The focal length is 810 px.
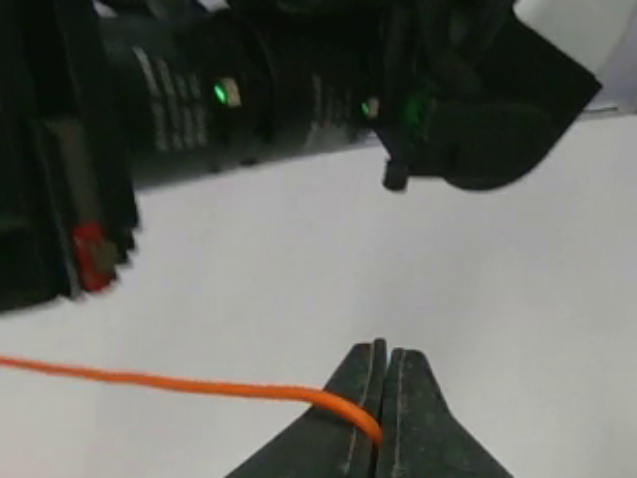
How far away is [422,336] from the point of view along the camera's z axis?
59.4 cm

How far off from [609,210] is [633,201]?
0.022m

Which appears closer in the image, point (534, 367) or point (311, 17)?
point (311, 17)

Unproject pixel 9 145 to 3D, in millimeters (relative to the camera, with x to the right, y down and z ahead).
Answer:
(-82, -25, 230)

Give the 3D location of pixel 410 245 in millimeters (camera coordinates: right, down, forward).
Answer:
(77, 5, 670)

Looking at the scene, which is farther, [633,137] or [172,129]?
[633,137]

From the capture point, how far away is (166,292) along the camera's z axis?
28.12 inches

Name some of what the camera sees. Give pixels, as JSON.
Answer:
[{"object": "thin orange-red cable", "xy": [65, 371]}]

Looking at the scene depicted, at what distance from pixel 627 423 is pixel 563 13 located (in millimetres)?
308

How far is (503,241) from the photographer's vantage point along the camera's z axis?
0.641 m

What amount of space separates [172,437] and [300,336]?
11.9 cm

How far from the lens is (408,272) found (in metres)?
0.648

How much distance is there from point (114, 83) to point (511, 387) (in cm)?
38.2

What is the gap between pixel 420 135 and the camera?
0.925 ft

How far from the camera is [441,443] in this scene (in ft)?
0.305

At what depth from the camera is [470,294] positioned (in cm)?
61.0

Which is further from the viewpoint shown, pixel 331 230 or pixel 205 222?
pixel 205 222

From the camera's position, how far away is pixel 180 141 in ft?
0.840
